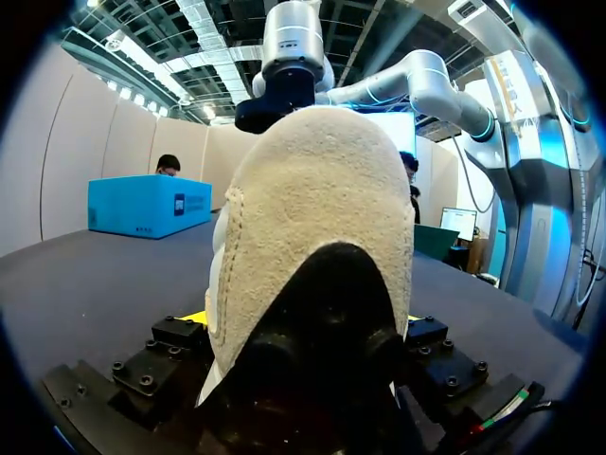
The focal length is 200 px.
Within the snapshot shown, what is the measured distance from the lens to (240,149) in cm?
240.3

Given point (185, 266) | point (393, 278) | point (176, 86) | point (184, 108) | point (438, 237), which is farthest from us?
point (184, 108)

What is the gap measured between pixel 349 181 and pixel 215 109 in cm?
648.4

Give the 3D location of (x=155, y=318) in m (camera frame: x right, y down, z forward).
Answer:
(-0.118, 0.071, 0.120)

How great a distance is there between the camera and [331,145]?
0.204ft

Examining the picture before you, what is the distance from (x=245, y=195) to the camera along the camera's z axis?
0.06 metres

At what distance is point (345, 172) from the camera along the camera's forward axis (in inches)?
2.45

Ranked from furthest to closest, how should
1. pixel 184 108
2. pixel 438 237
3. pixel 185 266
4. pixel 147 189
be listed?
pixel 184 108
pixel 438 237
pixel 147 189
pixel 185 266

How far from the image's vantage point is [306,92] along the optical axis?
0.728 feet

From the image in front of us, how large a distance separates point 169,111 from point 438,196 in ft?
22.22

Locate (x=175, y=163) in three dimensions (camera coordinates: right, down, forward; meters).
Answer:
(-1.070, -0.584, 1.395)

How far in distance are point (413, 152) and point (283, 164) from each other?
1.82 meters

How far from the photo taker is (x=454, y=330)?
0.13 metres

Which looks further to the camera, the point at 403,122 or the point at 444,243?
the point at 403,122

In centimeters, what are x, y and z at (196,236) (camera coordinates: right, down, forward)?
(-25.1, 1.1, 43.6)

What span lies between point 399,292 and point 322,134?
0.06 metres

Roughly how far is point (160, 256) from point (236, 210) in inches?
11.43

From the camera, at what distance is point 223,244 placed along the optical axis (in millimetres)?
61

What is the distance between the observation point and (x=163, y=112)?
3999mm

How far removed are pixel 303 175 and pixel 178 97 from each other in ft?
20.82

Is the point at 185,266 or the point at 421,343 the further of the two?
the point at 185,266

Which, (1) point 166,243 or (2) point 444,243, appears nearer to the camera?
(1) point 166,243

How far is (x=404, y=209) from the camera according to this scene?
0.06 metres
